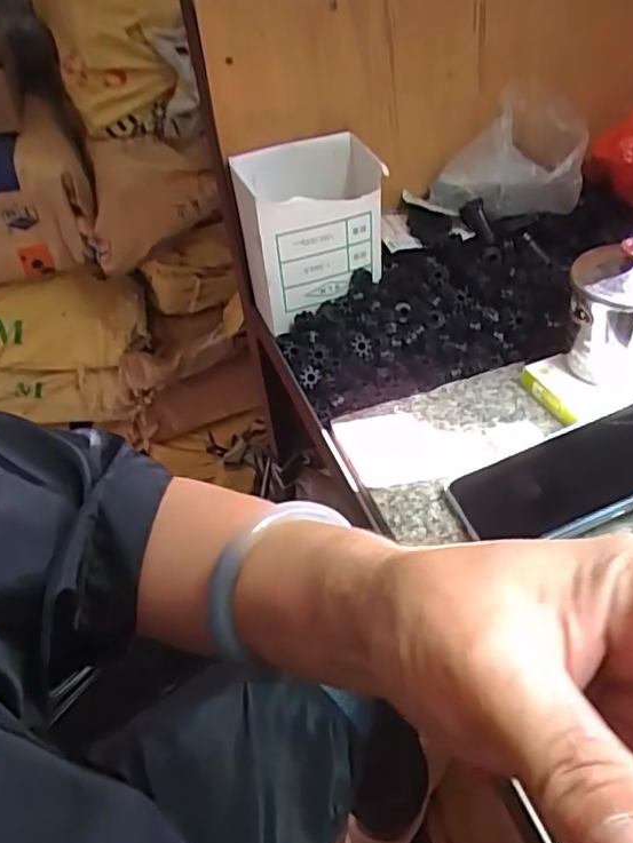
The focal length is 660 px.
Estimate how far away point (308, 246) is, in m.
0.572
